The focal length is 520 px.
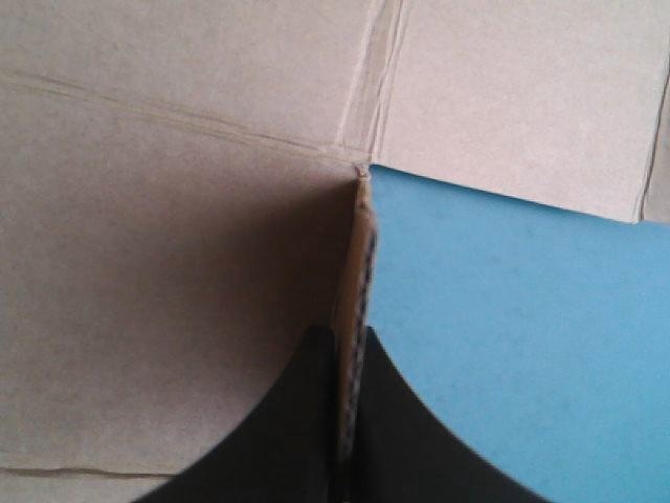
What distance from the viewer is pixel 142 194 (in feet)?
0.477

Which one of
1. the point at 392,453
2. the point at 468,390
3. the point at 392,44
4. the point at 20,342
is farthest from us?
the point at 468,390

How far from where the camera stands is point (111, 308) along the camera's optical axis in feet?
0.478

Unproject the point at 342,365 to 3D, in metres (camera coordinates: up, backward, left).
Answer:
(-0.028, -0.106, -0.002)

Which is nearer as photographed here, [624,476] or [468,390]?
[468,390]

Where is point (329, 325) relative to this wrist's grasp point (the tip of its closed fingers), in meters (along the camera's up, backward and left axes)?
(0.000, -0.047, 0.003)

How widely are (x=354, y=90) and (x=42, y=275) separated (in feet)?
0.340

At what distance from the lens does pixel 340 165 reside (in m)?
0.164

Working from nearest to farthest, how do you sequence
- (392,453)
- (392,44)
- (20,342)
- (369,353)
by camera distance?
(392,453), (369,353), (20,342), (392,44)

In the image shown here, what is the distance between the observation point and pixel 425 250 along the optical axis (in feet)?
0.590

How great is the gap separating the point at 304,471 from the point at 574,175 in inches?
6.74

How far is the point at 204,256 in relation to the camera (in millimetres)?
153

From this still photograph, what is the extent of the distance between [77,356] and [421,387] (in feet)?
0.366

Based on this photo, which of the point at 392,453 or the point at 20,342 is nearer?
the point at 392,453

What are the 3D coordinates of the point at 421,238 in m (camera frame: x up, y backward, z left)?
(-0.004, -0.179, -0.030)

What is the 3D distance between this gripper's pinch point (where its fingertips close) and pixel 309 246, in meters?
0.050

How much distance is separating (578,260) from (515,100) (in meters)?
0.069

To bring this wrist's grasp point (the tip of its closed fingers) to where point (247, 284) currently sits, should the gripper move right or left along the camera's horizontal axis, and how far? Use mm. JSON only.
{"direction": "left", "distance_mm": 28}

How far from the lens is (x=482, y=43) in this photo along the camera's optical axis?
0.176 m

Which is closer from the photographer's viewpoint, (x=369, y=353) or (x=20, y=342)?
(x=369, y=353)

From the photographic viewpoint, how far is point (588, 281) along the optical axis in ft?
0.678

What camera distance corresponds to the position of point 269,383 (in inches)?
6.45

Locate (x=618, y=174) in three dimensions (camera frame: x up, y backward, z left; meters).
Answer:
(0.021, -0.206, -0.112)

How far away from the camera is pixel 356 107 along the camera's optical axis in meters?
0.164

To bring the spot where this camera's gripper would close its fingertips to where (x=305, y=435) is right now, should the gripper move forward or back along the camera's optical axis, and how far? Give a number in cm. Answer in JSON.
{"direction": "back", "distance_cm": 4.7}

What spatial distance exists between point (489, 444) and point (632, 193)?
0.115m
